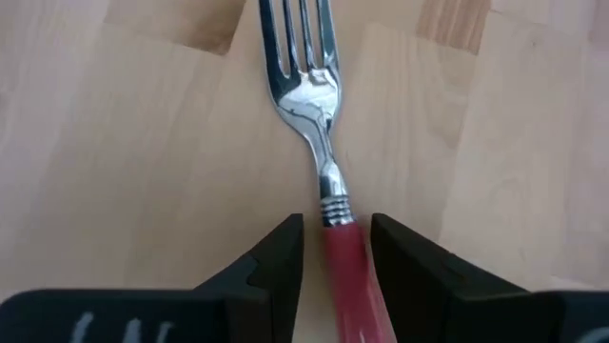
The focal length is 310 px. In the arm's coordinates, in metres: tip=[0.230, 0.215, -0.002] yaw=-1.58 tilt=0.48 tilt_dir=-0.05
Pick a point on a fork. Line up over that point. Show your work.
Fork: at (305, 89)
Spot straight below the gripper: (335, 224)
Offset right in the image ≈ -0.011 m
Offset up in the image ≈ 0.048 m
Image right, in the arm's axes = (cos(yaw), sin(yaw)) = (cos(-1.58), sin(-1.58)) = (-0.009, -1.000)
Image up, in the arm's axes = (-sin(yaw), cos(yaw)) = (1.000, -0.009)
Move = offset right · image right + offset up · image up = -0.011 · (-0.009, -1.000) + 0.048 · (1.000, -0.009) = (0.048, 0.011) m
New position = tip + move = (0.230, 0.215) + (0.048, 0.011) = (0.278, 0.226) m
Distance to move = √(0.048² + 0.011²) = 0.049 m
Already lined up (within 0.02 m)? 0.049 ≥ 0.02, so no
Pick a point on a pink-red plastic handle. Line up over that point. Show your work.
Pink-red plastic handle: at (363, 317)
Spot straight below the gripper: (335, 224)
Offset right in the image ≈ 0.007 m
Offset up in the image ≈ -0.030 m
Image right, in the arm's axes = (cos(yaw), sin(yaw)) = (cos(-1.58), sin(-1.58)) = (-0.009, -1.000)
Image up, in the arm's axes = (-sin(yaw), cos(yaw)) = (1.000, -0.009)
Move = offset right · image right + offset up · image up = 0.007 · (-0.009, -1.000) + (-0.030) · (1.000, -0.009) = (-0.030, -0.007) m
New position = tip + move = (0.230, 0.215) + (-0.030, -0.007) = (0.200, 0.208) m
Distance to move = √((-0.030)² + (-0.007)²) = 0.031 m
Already lined up (within 0.02 m)? 0.031 ≥ 0.02, so no
